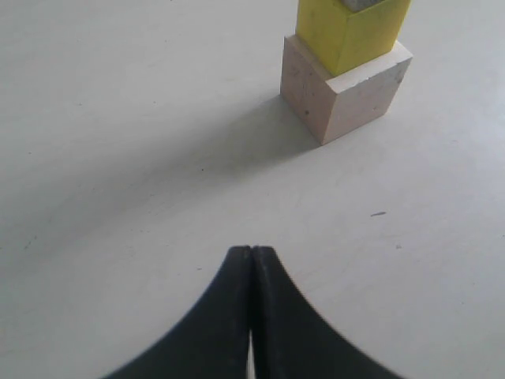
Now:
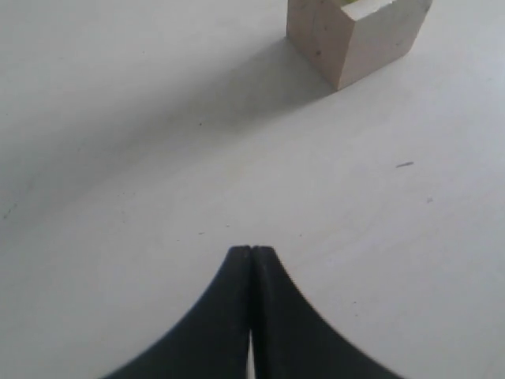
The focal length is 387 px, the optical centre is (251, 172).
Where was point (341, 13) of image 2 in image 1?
[325, 85]
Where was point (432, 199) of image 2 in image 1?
[400, 245]
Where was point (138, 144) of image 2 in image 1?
[146, 186]
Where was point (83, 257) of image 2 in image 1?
[93, 286]
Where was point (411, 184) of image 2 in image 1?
[383, 231]
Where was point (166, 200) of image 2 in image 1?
[169, 238]
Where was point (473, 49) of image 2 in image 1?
[441, 113]
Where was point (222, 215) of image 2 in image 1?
[217, 253]
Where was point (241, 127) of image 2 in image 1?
[237, 174]
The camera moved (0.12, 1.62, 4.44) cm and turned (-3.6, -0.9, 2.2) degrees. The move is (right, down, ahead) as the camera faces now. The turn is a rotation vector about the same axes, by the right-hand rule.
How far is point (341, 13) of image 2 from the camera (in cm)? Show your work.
Same point in image 1: (325, 85)
Lens distortion: small
Without the rotation = (325, 85) rotated by (3.6, 0.9, -2.2) degrees = (329, 56)
Parallax in y = 56 − 13 = 43 px
Pixels from centre = 56 − 172 = -116 px
Depth = (focal length × move down − pixels from centre × move ahead) ÷ parallax = (387 × 1.62 − (-116) × 4.44) ÷ 43 = (626.94 − (-515.04)) ÷ 43 = 1141.98 ÷ 43 = 26.6 cm
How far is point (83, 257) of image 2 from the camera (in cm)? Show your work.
Same point in image 1: (93, 286)
Lens distortion: small
Without the rotation = (93, 286) rotated by (3.6, 0.9, -2.2) degrees = (107, 265)
Parallax in x = 107 − 83 = 24 px
Pixels from centre = 107 − 251 = -144 px
Depth = (focal length × move right − pixels from centre × move ahead) ÷ parallax = (387 × 0.12 − (-144) × 4.44) ÷ 24 = (46.44 − (-639.36)) ÷ 24 = 685.8 ÷ 24 = 28.6 cm
